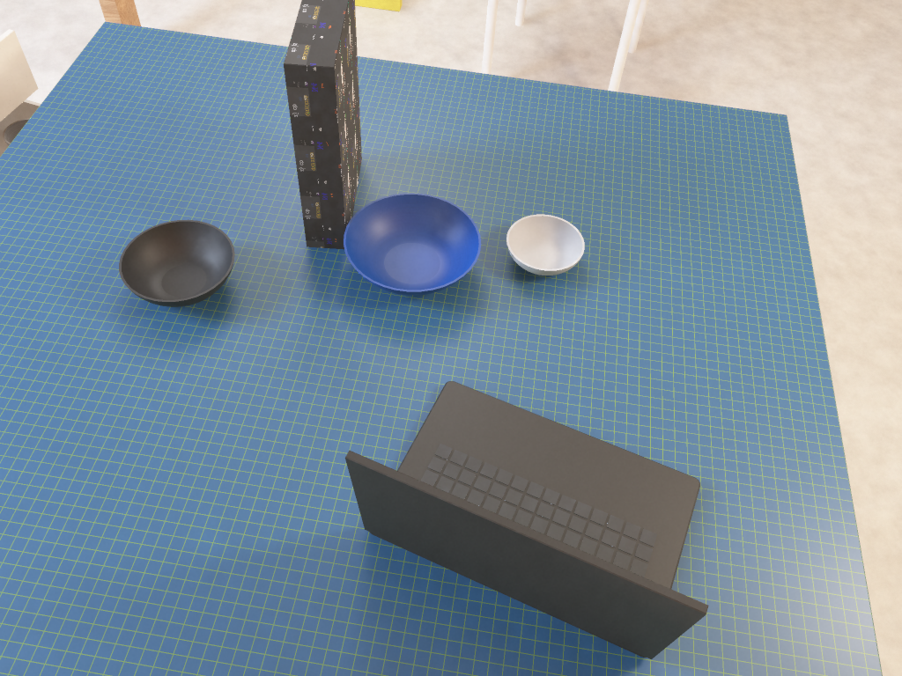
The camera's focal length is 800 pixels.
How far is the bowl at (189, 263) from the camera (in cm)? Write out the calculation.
True span ≈ 14.3 cm
Edge pixels: (119, 263), (232, 263)
Span in the image = 232 - 119 = 113 px
Depth = focal length * true span / span in the image = 800 * 14.3 / 113 = 101.2 cm
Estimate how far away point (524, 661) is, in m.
0.805
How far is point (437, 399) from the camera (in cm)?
97.8
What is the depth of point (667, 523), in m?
0.892
